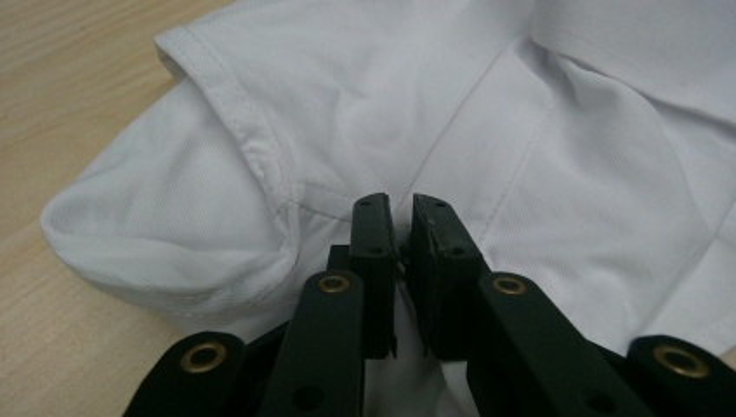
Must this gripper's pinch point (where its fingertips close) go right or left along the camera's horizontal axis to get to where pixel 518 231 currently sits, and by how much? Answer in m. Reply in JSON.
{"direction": "right", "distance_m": 0.035}

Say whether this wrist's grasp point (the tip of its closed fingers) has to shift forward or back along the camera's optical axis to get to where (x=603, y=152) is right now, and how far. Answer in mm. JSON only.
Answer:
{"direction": "forward", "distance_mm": 19}

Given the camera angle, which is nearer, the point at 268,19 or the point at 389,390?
the point at 389,390

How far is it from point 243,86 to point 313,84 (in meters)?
0.02

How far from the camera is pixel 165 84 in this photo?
132 mm

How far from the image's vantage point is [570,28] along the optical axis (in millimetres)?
161

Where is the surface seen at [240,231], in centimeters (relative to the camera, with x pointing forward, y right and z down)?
(9.7, -3.2, 0.6)

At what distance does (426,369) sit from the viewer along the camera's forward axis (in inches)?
3.45

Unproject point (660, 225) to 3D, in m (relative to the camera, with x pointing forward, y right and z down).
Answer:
(0.116, 0.092, 0.005)

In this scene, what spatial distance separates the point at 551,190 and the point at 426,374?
72 millimetres

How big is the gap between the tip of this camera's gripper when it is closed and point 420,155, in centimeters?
2.7

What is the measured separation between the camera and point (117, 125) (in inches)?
4.94

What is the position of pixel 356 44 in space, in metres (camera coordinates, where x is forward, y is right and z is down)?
(0.141, -0.004, -0.062)

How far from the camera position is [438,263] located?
7.5cm

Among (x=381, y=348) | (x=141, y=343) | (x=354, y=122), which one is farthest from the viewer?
(x=354, y=122)

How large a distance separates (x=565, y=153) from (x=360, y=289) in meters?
0.10

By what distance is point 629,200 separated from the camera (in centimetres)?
12.1

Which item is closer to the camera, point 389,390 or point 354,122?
point 389,390

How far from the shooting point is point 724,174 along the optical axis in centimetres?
13.7

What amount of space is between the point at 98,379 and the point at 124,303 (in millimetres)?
21

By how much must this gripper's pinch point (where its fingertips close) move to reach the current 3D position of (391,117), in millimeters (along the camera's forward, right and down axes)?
(15, -2, -37)

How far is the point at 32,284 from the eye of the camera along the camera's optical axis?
10.3 centimetres

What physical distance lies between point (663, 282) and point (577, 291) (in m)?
0.03

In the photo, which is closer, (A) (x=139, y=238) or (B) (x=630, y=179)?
(A) (x=139, y=238)

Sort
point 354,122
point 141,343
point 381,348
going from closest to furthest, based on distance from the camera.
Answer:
point 381,348 < point 141,343 < point 354,122

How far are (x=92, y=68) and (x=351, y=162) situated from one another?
10.5cm

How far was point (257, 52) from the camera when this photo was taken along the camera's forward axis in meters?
0.13
